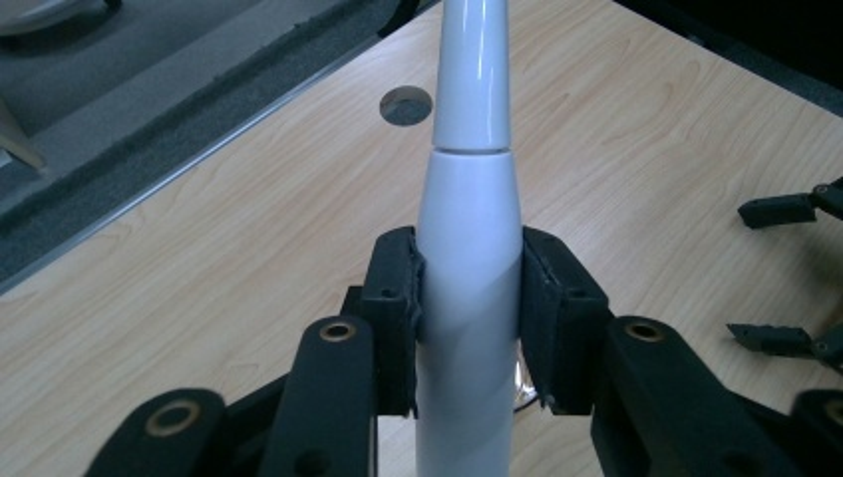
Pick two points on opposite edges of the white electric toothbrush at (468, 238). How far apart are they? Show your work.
Physical size: about 2.2 cm
Endpoints: (418, 238), (521, 239)
Size in pixels = sqrt((521 - 418)^2 + (239 - 238)^2) = 103 px
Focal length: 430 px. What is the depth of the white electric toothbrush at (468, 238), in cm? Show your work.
Depth = focal length * physical size / size in pixels = 430 * 2.2 / 103 = 9.2 cm
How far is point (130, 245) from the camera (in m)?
0.354
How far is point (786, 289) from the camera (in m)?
0.305
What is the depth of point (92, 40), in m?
1.400
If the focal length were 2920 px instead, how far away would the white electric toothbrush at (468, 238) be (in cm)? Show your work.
Depth = focal length * physical size / size in pixels = 2920 * 2.2 / 103 = 62.4 cm
